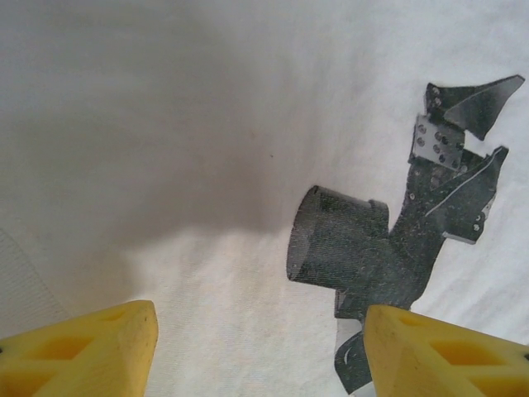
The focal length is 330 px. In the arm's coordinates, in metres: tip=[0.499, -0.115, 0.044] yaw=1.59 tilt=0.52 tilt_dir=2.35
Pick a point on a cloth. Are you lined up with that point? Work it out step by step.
Cloth: pixel (169, 128)
Where the gripper would land: (233, 288)
Error right in the picture ≈ -0.021 m
Error up in the picture ≈ 0.055 m
Picture right, in the arm's axes = (cos(yaw), sin(yaw)) = (cos(1.59), sin(1.59)) = (-0.019, 1.000)
Picture up, in the arm's axes = (-sin(yaw), cos(yaw)) = (-1.000, -0.019)
Move = error right × picture right + error up × picture up = -0.021 × (-0.019, 1.000) + 0.055 × (-1.000, -0.019) = (-0.055, -0.022) m
New position = tip + move = (0.499, -0.115) + (-0.055, -0.022) = (0.444, -0.137) m
Distance to move = √((-0.055)² + (-0.022)²) = 0.059 m
Lined up (within 0.02 m)? 0.059 ≥ 0.02, so no
